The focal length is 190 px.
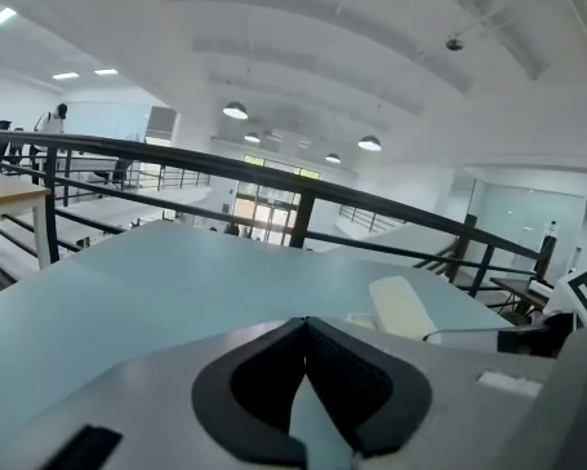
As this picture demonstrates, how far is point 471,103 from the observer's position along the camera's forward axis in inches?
104.56

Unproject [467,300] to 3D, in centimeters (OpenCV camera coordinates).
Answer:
(65.4, 26.6, 57.1)

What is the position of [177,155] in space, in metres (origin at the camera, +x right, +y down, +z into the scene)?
(-0.481, -0.315, 0.700)

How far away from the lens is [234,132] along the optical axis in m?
6.593

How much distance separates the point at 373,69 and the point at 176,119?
5.224 m

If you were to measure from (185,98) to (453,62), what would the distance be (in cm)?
621.7

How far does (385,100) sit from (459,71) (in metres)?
1.936

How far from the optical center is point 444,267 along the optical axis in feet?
9.388

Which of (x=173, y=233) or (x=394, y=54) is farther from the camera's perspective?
(x=394, y=54)

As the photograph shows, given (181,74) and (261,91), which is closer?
(181,74)

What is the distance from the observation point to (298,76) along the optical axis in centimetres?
380.9

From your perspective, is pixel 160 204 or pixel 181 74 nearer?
pixel 160 204

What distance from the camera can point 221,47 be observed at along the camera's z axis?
309.1 cm

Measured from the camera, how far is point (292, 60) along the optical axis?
3.298m

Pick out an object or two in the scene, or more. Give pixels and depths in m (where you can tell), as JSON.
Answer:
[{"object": "handset", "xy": [404, 306]}, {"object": "black railing", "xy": [281, 177], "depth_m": 0.764}]

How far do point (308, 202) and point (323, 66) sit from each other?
14.189ft

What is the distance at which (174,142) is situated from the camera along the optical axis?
481.4 centimetres

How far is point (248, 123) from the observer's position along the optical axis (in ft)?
20.868
